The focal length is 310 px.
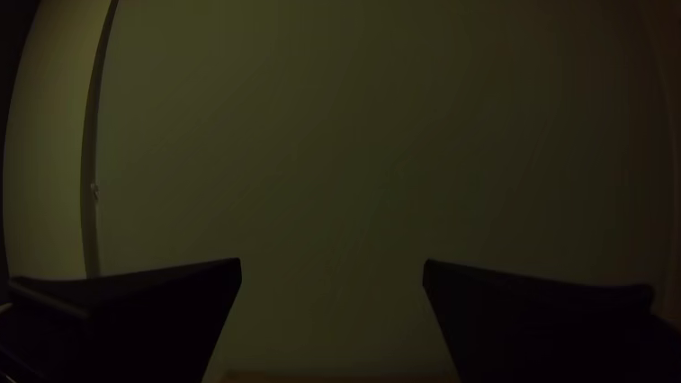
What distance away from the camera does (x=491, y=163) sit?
62.1 cm

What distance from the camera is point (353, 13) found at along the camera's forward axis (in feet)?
2.004

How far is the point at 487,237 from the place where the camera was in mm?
624

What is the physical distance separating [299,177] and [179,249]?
1.024 feet

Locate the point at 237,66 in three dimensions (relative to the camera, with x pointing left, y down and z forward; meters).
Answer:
(0.222, -0.272, 0.608)

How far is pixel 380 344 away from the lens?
0.621m

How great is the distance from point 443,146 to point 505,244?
0.264m

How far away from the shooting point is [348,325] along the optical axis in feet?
2.029

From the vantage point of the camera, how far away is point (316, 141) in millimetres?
613

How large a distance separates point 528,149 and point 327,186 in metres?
0.469

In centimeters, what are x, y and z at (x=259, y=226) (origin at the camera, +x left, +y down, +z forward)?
(16.3, 7.0, 61.2)

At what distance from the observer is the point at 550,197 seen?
0.623 metres

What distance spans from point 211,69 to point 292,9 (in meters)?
0.227

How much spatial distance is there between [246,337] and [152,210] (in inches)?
13.93

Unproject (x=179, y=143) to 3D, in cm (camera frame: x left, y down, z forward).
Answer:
(34.9, -10.4, 60.8)

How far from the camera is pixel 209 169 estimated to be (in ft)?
2.000

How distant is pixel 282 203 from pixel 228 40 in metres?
0.386

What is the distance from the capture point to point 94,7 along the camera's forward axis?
57.3 centimetres
